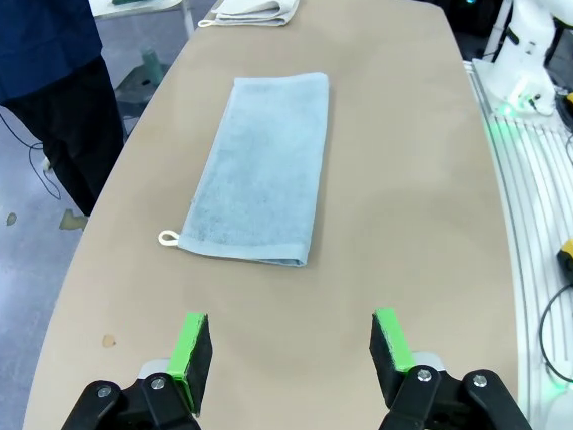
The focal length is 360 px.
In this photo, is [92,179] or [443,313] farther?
[92,179]

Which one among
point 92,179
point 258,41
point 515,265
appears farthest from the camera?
point 92,179

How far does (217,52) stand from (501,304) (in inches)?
26.64

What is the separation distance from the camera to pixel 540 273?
55.6 cm

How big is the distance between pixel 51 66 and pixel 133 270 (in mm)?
611

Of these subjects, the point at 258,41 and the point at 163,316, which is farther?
the point at 258,41

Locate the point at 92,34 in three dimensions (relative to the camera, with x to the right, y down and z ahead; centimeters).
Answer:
(-48.5, -45.5, 74.2)

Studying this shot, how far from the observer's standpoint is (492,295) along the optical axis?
0.400m

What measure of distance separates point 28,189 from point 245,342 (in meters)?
1.920

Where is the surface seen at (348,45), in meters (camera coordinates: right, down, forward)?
(0.126, -0.351, 0.690)

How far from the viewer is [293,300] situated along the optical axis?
0.411 metres

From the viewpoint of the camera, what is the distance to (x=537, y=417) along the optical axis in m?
0.414

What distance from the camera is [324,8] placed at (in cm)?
78.8

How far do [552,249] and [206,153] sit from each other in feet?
2.180

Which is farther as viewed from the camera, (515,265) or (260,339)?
(515,265)

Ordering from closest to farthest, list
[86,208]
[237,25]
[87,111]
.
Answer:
[237,25] < [87,111] < [86,208]

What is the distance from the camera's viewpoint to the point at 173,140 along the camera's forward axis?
1.828 ft

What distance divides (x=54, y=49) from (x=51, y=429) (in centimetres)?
77.5

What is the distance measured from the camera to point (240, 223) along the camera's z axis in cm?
46.8

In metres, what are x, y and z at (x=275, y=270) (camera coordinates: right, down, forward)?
(-0.013, 0.066, 0.433)

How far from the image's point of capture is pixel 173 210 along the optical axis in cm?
48.4

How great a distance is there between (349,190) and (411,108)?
0.708ft

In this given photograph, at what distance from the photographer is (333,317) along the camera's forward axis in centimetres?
39.8
